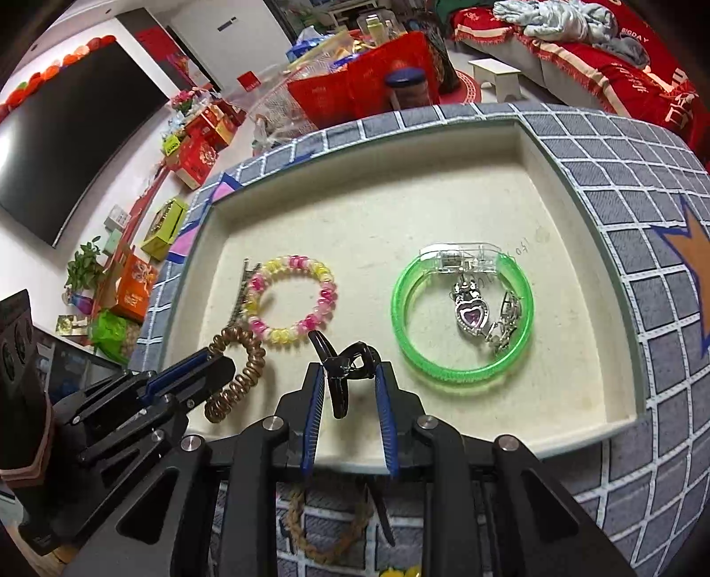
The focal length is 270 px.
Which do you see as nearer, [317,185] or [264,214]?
[317,185]

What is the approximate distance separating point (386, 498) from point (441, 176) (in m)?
0.212

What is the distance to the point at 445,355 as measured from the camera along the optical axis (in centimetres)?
13.0

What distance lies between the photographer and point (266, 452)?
0.065 meters

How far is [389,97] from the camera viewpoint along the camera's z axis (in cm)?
46.2

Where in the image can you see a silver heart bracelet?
[477,315]

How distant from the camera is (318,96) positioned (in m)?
0.463

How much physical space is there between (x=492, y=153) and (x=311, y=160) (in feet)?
0.471

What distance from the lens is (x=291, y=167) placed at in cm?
20.4

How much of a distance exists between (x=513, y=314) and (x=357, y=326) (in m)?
0.085

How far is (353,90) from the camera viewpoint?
423mm

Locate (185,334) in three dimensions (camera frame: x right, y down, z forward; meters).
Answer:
(-0.134, 0.025, 0.196)

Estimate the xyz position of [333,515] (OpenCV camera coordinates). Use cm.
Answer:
(-0.8, 11.5, 11.6)

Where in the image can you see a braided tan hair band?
(329, 533)

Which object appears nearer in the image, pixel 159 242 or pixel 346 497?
pixel 346 497

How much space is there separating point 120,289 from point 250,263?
1367 mm

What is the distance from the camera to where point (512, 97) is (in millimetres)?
935

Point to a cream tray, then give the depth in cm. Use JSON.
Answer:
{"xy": [355, 213], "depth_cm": 19.5}

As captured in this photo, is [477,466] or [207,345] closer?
[477,466]

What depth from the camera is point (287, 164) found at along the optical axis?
0.274 m

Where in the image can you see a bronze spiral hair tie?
(242, 377)
